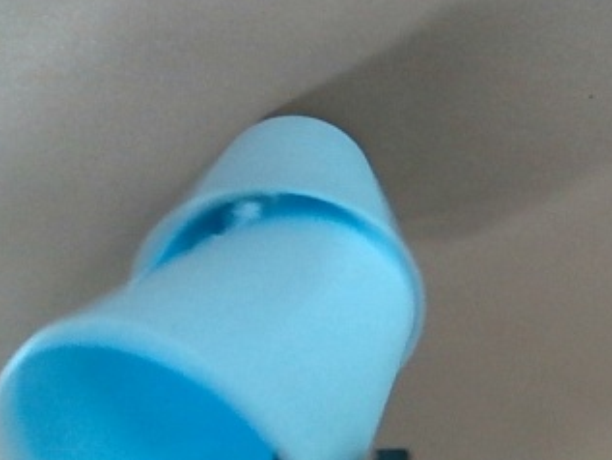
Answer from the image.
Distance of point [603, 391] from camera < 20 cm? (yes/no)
No
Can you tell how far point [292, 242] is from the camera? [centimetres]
18.5 cm
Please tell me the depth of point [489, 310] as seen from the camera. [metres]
0.291 m
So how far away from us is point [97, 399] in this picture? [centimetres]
17.5 cm
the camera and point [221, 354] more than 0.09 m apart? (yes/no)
Yes
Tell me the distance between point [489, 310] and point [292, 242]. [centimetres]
13.3 cm
